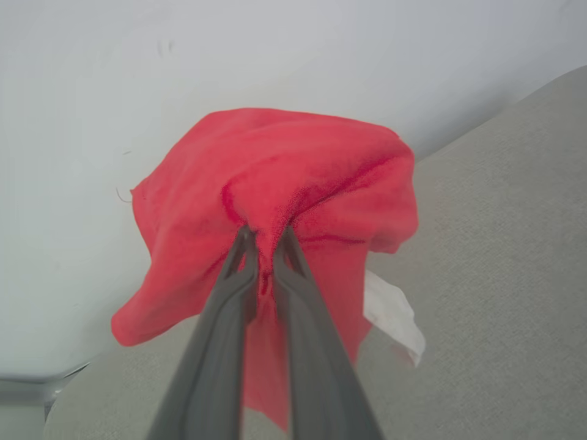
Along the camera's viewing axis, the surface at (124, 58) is 0.285 metres out.
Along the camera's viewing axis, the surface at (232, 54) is 0.326 metres out.
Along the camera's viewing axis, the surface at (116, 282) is 0.549 metres out.
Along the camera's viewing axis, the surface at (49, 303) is 0.509 metres out.
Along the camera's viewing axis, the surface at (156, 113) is 0.341 metres out.
